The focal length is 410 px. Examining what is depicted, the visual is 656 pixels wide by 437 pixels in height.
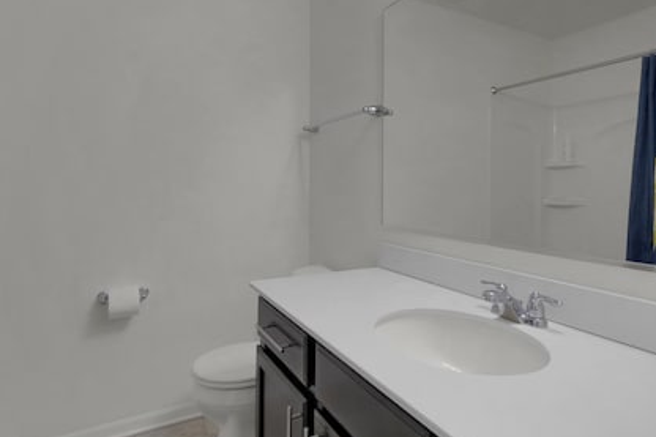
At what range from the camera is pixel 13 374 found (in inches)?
69.9

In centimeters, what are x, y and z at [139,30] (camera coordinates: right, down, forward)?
(-88, -88, 188)

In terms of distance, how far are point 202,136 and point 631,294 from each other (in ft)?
6.01

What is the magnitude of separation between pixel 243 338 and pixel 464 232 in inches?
54.7

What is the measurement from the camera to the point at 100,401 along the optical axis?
6.37 feet

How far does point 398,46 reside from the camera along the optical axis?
161cm

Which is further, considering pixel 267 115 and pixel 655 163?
pixel 267 115

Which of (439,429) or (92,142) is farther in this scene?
(92,142)

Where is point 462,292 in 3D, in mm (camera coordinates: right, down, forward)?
(432, 231, 1317)

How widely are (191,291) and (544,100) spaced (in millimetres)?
1755

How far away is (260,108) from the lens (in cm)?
218

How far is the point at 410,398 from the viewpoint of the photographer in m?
0.69

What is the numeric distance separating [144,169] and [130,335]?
774mm

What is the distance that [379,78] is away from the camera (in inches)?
68.0

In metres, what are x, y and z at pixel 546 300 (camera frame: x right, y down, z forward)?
(0.53, 0.20, 1.00)

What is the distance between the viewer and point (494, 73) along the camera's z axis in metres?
1.22

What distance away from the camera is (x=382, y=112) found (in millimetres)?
1671

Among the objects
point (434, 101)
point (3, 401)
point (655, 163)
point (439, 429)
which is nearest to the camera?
point (439, 429)

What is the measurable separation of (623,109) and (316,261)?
1656 mm

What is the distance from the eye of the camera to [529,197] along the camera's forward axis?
1.16 meters

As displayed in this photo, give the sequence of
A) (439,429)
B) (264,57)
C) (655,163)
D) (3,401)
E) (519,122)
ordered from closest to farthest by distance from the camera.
(439,429) → (655,163) → (519,122) → (3,401) → (264,57)

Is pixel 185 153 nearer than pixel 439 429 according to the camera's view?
No

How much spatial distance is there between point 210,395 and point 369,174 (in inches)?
43.3
